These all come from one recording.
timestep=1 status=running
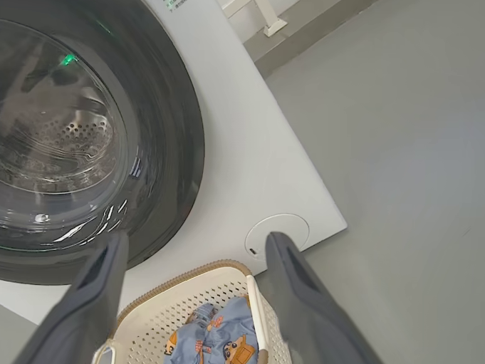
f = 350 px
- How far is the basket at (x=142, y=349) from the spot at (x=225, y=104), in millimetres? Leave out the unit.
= 432
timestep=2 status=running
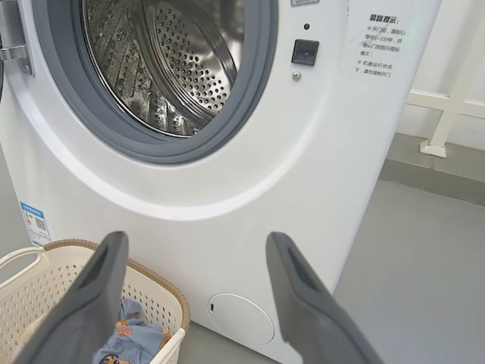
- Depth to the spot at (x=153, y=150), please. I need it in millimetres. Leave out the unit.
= 451
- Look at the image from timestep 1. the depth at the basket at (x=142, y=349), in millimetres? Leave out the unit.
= 577
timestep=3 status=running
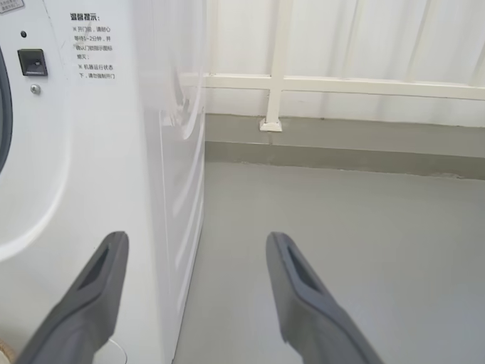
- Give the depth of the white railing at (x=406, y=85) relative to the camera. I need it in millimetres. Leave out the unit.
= 1079
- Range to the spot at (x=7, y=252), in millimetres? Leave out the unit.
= 354
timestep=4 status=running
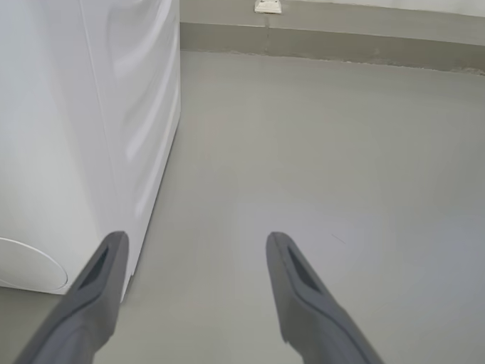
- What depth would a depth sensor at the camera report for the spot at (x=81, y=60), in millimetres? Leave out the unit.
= 209
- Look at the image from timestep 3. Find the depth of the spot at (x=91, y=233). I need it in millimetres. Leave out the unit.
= 328
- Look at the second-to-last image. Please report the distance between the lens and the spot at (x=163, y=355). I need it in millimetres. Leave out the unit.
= 434
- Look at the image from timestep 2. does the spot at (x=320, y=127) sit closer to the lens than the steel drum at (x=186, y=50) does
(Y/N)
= Y
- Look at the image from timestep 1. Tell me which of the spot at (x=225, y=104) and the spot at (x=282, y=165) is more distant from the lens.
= spot at (x=282, y=165)
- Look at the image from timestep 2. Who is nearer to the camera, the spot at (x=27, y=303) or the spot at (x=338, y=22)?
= spot at (x=338, y=22)
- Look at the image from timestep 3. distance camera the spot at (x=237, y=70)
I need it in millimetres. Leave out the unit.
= 1097
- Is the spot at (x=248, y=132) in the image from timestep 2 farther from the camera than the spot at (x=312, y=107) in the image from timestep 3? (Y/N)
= N
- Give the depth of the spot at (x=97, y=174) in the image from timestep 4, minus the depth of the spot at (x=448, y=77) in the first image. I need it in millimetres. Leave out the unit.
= -492
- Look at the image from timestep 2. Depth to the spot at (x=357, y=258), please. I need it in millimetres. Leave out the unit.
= 789
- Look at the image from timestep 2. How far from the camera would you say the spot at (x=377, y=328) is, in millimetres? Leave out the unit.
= 638
